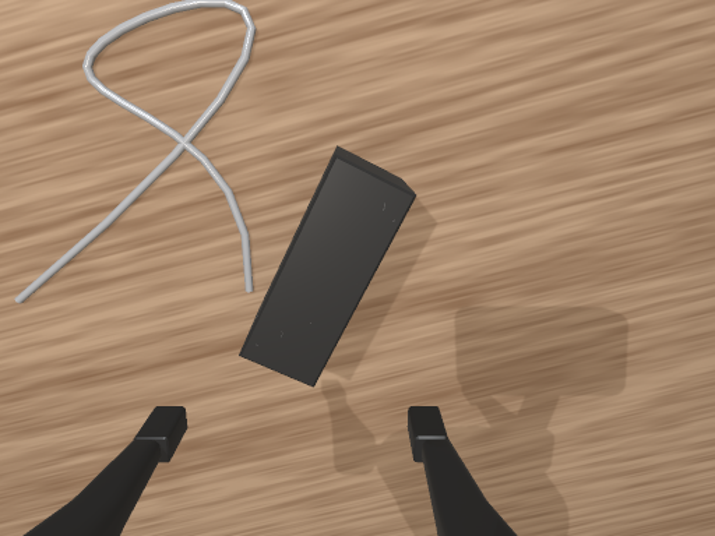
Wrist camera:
Estimate depth: the surface at x=448, y=81.
Answer:
I'd say 0.270 m.
Which is at less depth: the surface at x=352, y=147 or the block at pixel x=327, y=267?
Answer:
the block at pixel x=327, y=267
Depth to the surface at x=714, y=458, please.
Answer:
I'd say 0.348 m.
